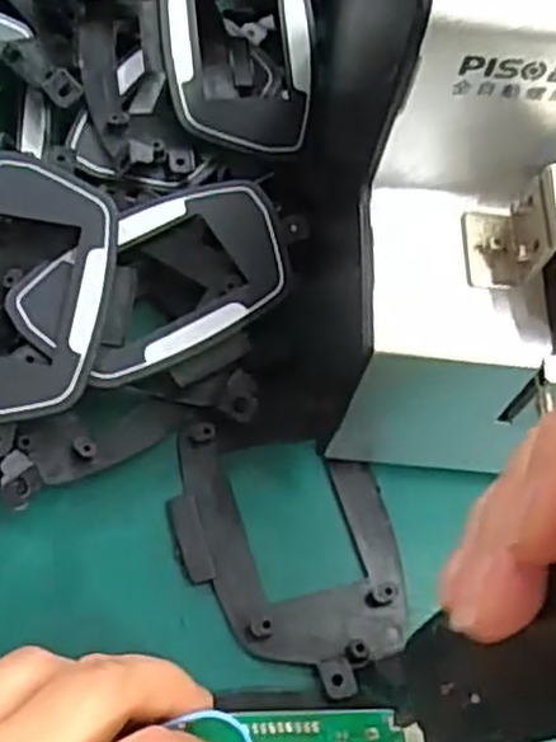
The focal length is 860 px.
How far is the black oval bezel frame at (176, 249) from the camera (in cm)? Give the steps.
Edges: (32, 346), (274, 211)
True span ≈ 9.9 cm
Apparent span = √((274 - 32)² + (346 - 211)²) = 277 px
Depth = focal length × true span / apparent span = 860 × 9.9 / 277 = 30.7 cm
